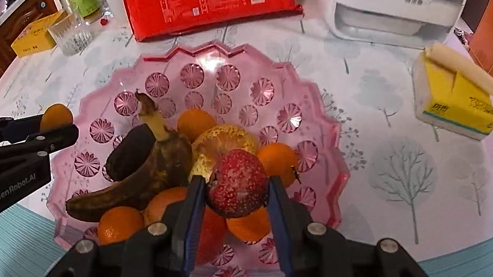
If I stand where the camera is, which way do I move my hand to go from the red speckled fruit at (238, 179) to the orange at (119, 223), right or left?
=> left
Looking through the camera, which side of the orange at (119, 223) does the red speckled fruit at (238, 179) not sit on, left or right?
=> left
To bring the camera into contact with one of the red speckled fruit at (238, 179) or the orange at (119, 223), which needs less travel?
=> the red speckled fruit
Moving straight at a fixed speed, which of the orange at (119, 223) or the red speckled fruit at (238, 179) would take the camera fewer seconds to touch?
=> the red speckled fruit
